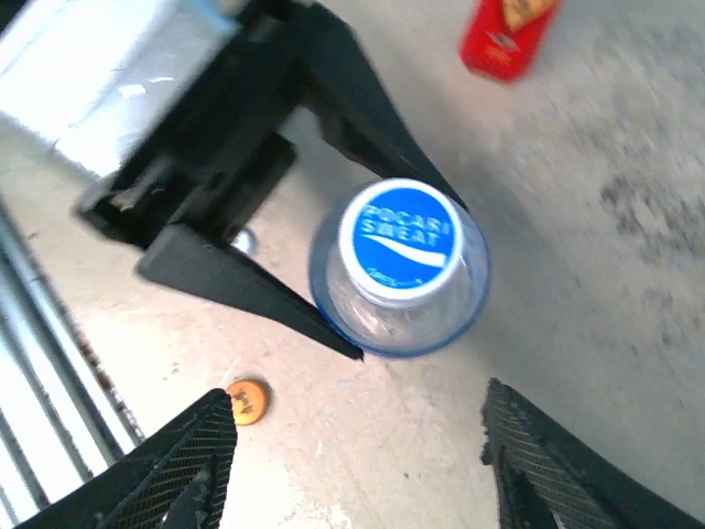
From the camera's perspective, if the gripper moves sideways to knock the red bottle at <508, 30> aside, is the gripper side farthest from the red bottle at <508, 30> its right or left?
left
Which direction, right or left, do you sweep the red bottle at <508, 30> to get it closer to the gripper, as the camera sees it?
left
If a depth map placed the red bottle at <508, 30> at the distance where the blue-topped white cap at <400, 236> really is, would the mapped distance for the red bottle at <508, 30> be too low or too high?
too low
